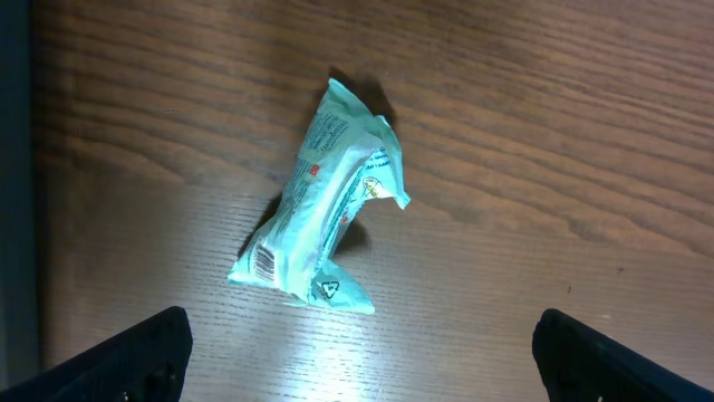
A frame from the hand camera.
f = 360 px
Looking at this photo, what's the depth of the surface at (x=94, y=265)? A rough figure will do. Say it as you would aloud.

Twenty-one centimetres

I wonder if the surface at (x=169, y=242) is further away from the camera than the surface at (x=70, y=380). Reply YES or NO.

YES

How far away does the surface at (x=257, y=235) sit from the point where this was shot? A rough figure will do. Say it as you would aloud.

Nineteen centimetres

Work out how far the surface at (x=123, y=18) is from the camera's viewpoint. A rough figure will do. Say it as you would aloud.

Nineteen centimetres

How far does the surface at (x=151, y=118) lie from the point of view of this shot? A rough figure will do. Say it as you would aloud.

Twenty centimetres

